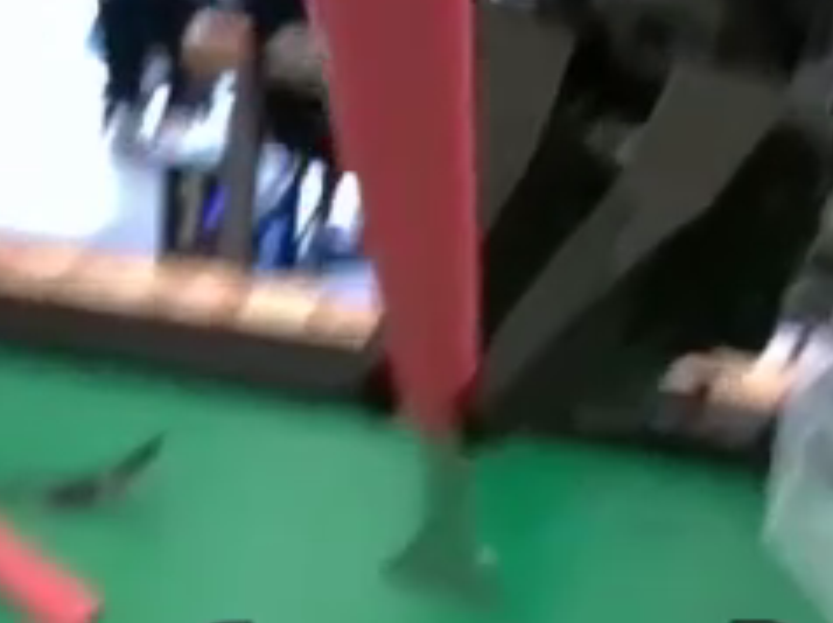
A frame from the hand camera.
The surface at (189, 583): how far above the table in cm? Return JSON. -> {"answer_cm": 0}
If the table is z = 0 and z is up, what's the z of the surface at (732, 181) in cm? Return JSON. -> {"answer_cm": 22}
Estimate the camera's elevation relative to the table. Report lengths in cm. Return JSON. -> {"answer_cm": 26}
